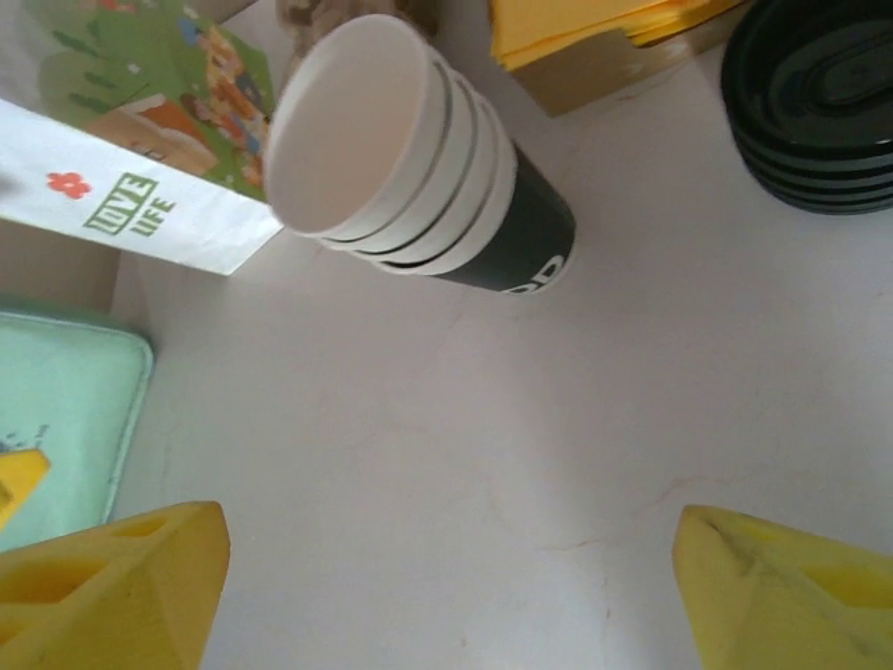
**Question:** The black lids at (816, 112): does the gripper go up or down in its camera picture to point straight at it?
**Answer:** up

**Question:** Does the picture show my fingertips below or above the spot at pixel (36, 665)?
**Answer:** above

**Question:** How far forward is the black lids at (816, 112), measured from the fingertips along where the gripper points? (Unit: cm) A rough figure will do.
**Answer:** 16

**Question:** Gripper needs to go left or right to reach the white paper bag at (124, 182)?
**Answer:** left

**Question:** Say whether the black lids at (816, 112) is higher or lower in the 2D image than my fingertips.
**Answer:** higher

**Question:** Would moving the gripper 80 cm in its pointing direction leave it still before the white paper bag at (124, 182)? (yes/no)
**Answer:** no

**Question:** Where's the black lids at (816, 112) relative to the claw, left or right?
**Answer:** right

